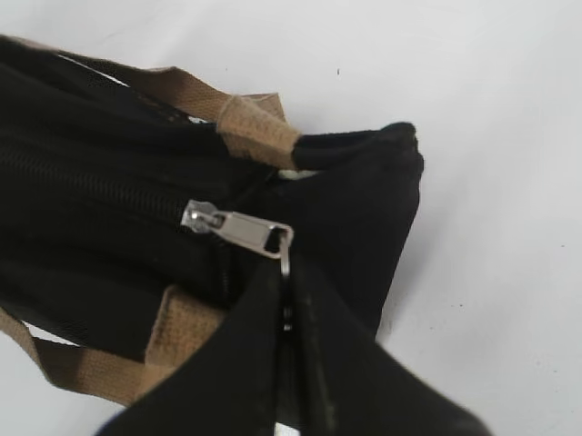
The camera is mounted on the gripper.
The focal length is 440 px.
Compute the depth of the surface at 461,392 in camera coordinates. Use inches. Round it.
About 10 in.
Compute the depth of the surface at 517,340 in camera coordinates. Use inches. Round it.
About 10 in.
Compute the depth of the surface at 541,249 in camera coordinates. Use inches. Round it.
About 10 in.
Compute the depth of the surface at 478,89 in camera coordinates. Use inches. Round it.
About 11 in.
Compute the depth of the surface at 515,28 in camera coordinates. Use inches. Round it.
About 12 in.
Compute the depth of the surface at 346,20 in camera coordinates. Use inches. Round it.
About 12 in.
